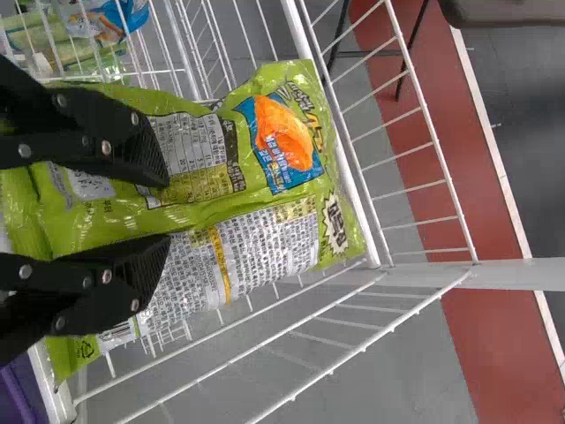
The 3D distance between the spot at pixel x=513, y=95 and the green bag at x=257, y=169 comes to nine feet.
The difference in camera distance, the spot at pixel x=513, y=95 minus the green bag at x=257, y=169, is seven feet.
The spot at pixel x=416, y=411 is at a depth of five feet.
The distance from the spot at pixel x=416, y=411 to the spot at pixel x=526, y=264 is six feet.
